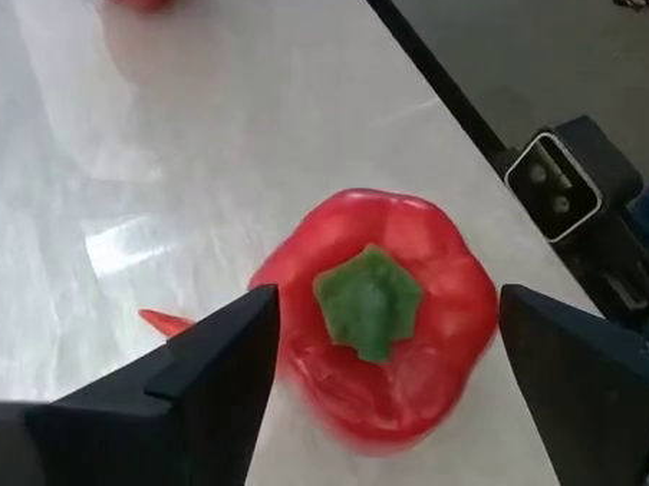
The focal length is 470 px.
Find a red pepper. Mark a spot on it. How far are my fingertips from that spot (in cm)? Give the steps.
Where the fingertips would meet: pixel (392, 313), depth ≈ 11.0 cm
Red pepper: pixel (376, 241), depth ≈ 13.5 cm
Ahead = object depth - fingertip depth = 13.5 - 11.0 = 2.5 cm
Right of the fingertips ≈ -0.2 cm
Down from the fingertips ≈ -1.6 cm
Total distance = √(ahead² + right² + down²) = √(2.5² + (-0.2)² + (-1.6)²) = 3.0 cm
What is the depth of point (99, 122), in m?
0.241
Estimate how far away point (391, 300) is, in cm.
12.7
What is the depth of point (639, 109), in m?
1.417
